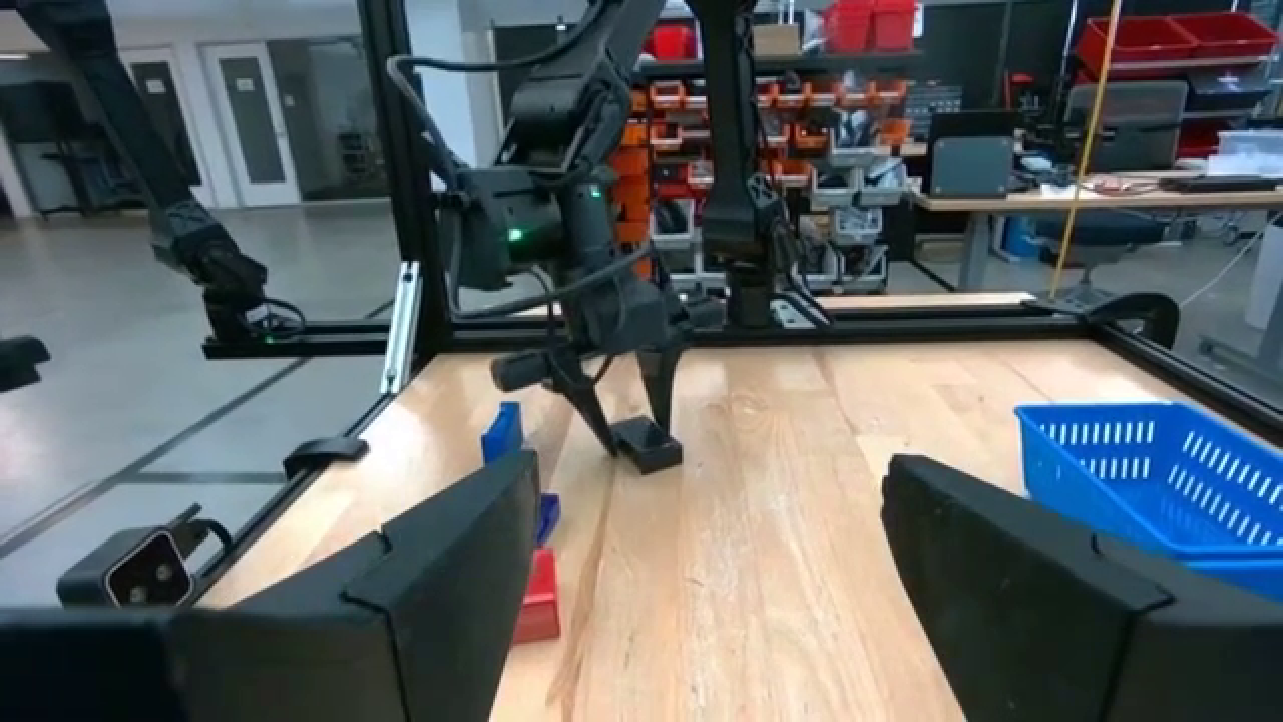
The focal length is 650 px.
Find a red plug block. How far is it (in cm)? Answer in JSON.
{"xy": [542, 620], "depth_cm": 33.4}
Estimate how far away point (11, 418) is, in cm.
271.7
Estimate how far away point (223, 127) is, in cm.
484.5
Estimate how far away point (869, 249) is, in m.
2.253
